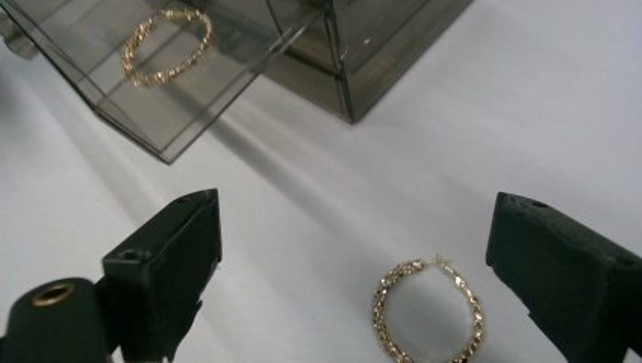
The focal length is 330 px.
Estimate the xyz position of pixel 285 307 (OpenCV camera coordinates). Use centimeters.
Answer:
(-1.6, 5.7, 14.7)

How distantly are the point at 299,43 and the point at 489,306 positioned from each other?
0.14 meters

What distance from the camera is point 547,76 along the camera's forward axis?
17.6 cm

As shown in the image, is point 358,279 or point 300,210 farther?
point 300,210

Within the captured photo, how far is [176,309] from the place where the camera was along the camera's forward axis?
0.212 feet

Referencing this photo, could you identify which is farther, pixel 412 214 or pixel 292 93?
pixel 292 93

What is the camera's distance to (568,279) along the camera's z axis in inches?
2.66

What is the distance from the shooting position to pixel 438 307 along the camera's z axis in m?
0.13

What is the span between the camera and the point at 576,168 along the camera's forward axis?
147 mm

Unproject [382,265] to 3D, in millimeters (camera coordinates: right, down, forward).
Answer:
(27, 37, 146)

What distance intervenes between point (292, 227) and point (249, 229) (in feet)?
0.08

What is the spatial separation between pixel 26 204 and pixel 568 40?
34.9 centimetres

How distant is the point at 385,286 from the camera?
0.14 m

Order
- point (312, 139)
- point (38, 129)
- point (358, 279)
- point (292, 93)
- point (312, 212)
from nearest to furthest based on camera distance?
point (358, 279), point (312, 212), point (312, 139), point (292, 93), point (38, 129)

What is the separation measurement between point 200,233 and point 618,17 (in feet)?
0.81

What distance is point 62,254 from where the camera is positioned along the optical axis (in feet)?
0.62

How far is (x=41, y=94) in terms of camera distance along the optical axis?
273 mm

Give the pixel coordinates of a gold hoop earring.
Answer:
[167,46]
